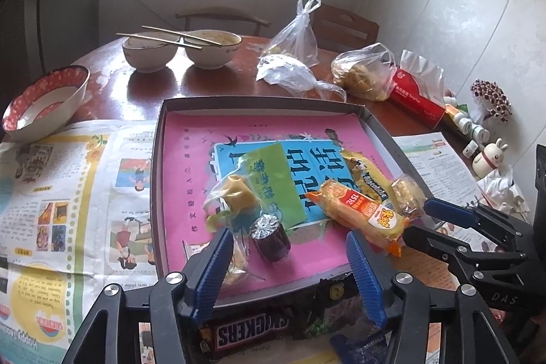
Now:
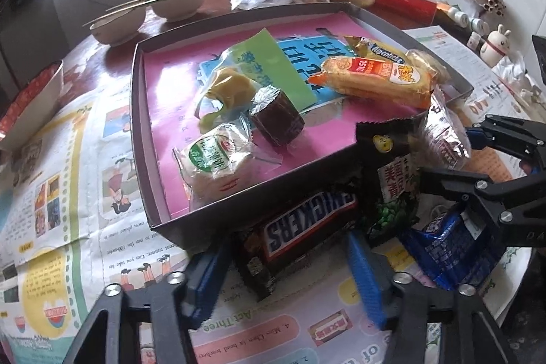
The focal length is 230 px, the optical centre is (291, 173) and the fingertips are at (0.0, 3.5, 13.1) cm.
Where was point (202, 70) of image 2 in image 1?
[216, 154]
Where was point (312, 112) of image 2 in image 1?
[299, 230]
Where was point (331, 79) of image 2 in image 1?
[323, 202]
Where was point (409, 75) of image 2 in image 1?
[387, 220]
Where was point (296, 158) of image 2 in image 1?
[278, 272]
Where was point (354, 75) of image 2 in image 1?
[343, 207]
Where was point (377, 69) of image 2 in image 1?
[363, 207]
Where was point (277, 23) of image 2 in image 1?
[293, 114]
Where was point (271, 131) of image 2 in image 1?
[264, 253]
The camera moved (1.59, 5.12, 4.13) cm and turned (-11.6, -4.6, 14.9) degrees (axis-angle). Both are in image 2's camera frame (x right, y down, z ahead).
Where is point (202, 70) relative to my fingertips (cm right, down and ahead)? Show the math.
Match in image 1: (216, 154)
Lens distortion: too large to triangulate
Depth ≈ 19.7 cm
Right of the camera ≈ -8.7 cm
Down from the camera ≈ -10.0 cm
Offset = (right, down, depth) - fingertips = (-8.7, -10.0, 19.7) - (0.0, 3.5, 13.1) = (-8.7, -13.5, 6.6) cm
Between the fingers? no
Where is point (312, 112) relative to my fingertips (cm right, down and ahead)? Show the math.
Match in image 1: (299, 230)
Lens distortion: small
Without the rotation = (299, 230) rotated by (11.6, 4.6, -14.9) degrees = (325, 177)
Disparity in y = 177 - 112 = 65 px
Pixels from centre = 177 - 173 = 4 px
Depth = (focal length * move down - pixels from centre * move ahead) / disparity = (230 * 5.12 - 4 * 4.13) / 65 = (1177.6 - 16.52) / 65 = 1161.08 / 65 = 17.9 cm
Right of the camera = (x - centre x) * depth / focal length = (312 - 291) * 17.9 / 230 = 1.6 cm
Down from the camera = (y - centre y) * depth / focal length = (112 - 173) * 17.9 / 230 = -4.7 cm
Offset = (right, down, depth) - fingertips = (1.6, -4.7, 17.9) - (0.0, 3.5, 13.1) = (1.6, -8.2, 4.8) cm
Between the fingers? no
